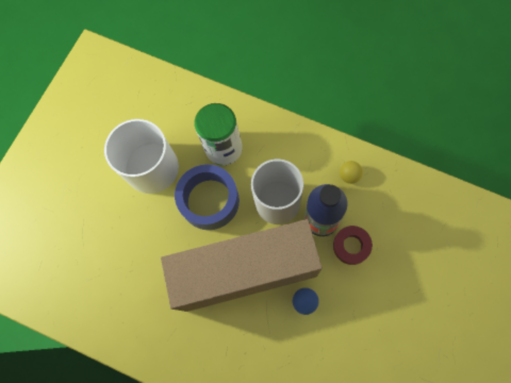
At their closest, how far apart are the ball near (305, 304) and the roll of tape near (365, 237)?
~69 millimetres

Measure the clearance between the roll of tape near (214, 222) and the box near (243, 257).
~47 millimetres

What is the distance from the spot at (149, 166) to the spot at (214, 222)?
~173 millimetres

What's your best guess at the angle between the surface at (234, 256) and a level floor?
~0°

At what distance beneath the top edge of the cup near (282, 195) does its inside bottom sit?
~111 millimetres

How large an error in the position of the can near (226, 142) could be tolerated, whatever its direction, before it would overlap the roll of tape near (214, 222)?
~15 millimetres

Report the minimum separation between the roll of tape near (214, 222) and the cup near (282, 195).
~28 millimetres

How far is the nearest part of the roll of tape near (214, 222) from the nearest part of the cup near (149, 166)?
~23 millimetres

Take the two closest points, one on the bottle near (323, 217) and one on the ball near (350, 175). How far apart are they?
~44 millimetres

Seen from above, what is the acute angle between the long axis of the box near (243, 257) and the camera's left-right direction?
~14°

